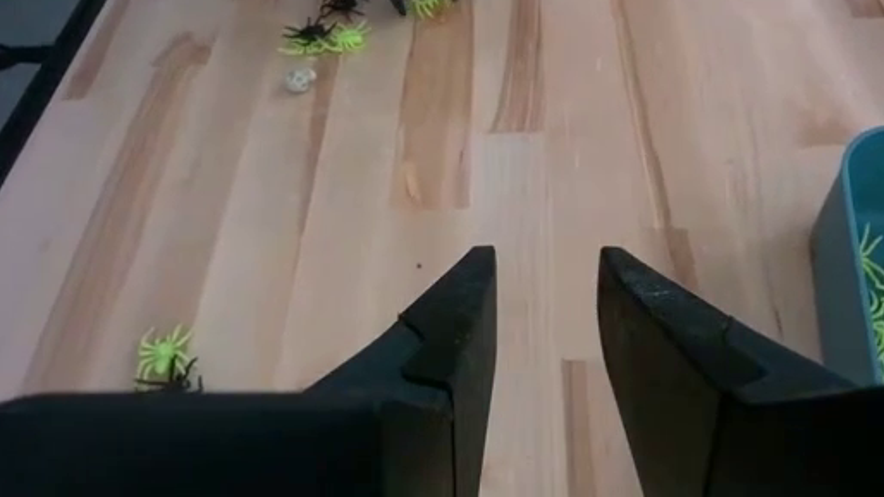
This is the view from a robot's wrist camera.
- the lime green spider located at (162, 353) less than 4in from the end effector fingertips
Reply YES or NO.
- NO
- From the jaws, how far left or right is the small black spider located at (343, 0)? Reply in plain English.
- Relative to the jaws, the side-to-side position of the small black spider located at (343, 0) is 4.9in left.
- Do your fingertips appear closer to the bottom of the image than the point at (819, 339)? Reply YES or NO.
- NO.
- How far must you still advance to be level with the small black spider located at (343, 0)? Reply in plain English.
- Depth-wise, along the approach, the small black spider located at (343, 0) lies in front of the fingers by 12.3in.
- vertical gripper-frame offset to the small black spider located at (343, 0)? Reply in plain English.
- To line the gripper up with the small black spider located at (343, 0) in its own frame, it must move 1.5in up.
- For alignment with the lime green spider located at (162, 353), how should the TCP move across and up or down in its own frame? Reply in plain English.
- The sideways and vertical offset from the gripper's axis to the lime green spider located at (162, 353) is 6.7in left and 4.3in down.
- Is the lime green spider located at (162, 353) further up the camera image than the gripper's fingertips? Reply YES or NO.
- NO.
